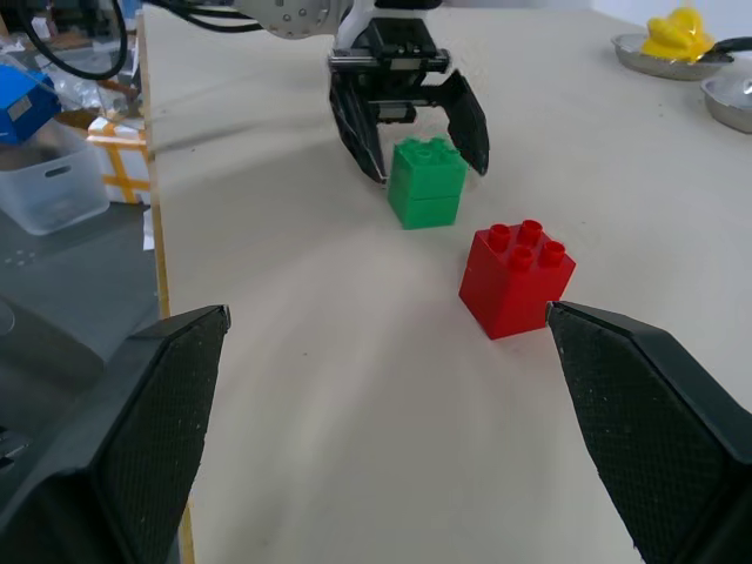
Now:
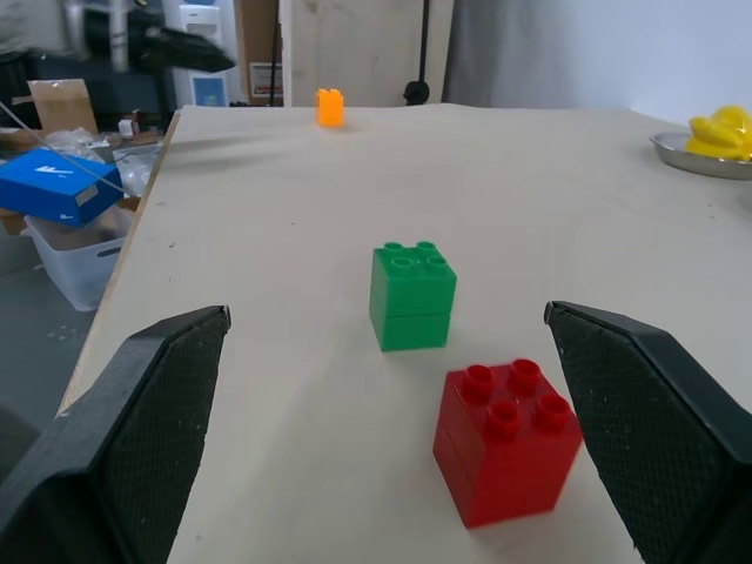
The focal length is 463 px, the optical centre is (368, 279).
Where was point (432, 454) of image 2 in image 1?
[458, 296]
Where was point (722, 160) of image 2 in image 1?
[673, 62]
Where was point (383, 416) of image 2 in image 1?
[416, 275]
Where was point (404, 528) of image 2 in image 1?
[448, 343]
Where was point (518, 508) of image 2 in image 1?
[527, 324]
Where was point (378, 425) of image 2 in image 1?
[414, 281]
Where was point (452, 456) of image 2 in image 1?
[479, 292]
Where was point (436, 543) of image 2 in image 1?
[471, 350]
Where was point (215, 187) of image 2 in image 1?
[211, 93]
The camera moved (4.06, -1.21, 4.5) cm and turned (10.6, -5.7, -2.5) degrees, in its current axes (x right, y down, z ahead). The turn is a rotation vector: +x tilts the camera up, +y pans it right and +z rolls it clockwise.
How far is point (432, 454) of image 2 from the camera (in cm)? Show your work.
Same point in image 1: (458, 296)
Lens distortion: small
Corrected for the turn = (458, 296) rotated by (-10.6, 5.7, 2.5) degrees = (507, 390)
Parallax in x = 507 - 432 = 75 px
Pixels from centre = 507 - 368 = 139 px
Depth = (focal length · move right - pixels from centre · move ahead) / parallax = (463 · 4.06 - 139 · 4.5) / 75 = (1879.78 - 625.5) / 75 = 1254.28 / 75 = 16.7 cm
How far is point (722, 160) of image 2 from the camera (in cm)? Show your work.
Same point in image 1: (673, 62)
Lens distortion: small
Corrected for the turn = (673, 62) rotated by (-10.6, 5.7, 2.5) degrees = (728, 162)
Parallax in x = 728 - 722 = 6 px, too small to triangulate
Estimated depth ≈ 48.5 cm
